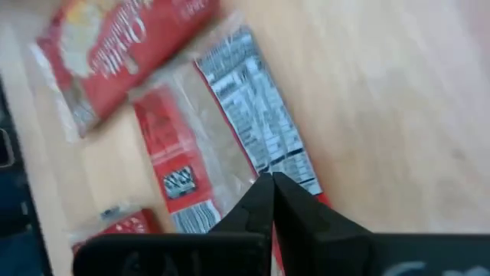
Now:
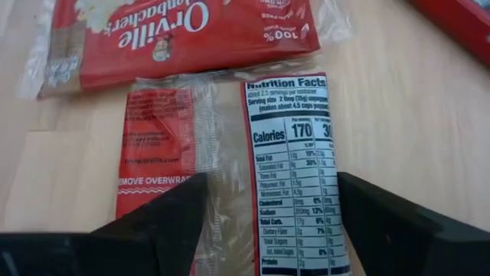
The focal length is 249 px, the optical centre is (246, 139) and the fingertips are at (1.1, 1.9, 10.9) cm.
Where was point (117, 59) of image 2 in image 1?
[109, 87]
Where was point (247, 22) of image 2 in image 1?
[168, 14]
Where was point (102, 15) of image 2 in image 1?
[83, 63]
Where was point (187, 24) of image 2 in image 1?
[135, 39]
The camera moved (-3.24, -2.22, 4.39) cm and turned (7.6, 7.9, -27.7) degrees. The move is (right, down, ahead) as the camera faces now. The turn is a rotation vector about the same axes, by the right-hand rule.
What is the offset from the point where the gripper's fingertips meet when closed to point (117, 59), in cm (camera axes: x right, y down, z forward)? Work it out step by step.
In image 1: (109, 87)
Lens distortion: small
Corrected for the turn = (109, 87) rotated by (-7.6, -7.9, 27.7) degrees = (103, 49)
Disparity in x = 103 − 117 = -14 px
Pixels from centre = 103 − 246 = -143 px
Depth = (focal length × move right − pixels from centre × move ahead) ÷ disparity = (249 × (-3.24) − (-143) × 4.39) ÷ (-14) = (-806.76 − (-627.77)) ÷ (-14) = -178.99 ÷ (-14) = 12.8 cm
Right of the camera = (x − centre x) × depth ÷ focal length = (117 − 246) × 12.8 ÷ 249 = -6.6 cm
Down from the camera = (y − centre y) × depth ÷ focal length = (59 − 139) × 12.8 ÷ 249 = -4.1 cm
Offset = (right, down, depth) − fingertips = (-6.6, -4.1, 12.8) − (1.1, 1.9, 10.9) = (-7.7, -6.0, 1.9) cm
Between the fingers? no
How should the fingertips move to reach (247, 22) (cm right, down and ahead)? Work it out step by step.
In image 1: (168, 14)
Lens distortion: small
Corrected for the turn = (168, 14) rotated by (-7.6, -7.9, 27.7) degrees = (195, 20)
Disparity in x = 195 − 247 = -52 px
Pixels from centre = 195 − 246 = -51 px
Depth = (focal length × move right − pixels from centre × move ahead) ÷ disparity = (249 × (-3.24) − (-51) × 4.39) ÷ (-52) = (-806.76 − (-223.89)) ÷ (-52) = -582.87 ÷ (-52) = 11.2 cm
Right of the camera = (x − centre x) × depth ÷ focal length = (247 − 246) × 11.2 ÷ 249 = 0.0 cm
Down from the camera = (y − centre y) × depth ÷ focal length = (22 − 139) × 11.2 ÷ 249 = -5.3 cm
Offset = (right, down, depth) − fingertips = (0.0, -5.3, 11.2) − (1.1, 1.9, 10.9) = (-1.1, -7.2, 0.3) cm
Between the fingers? no
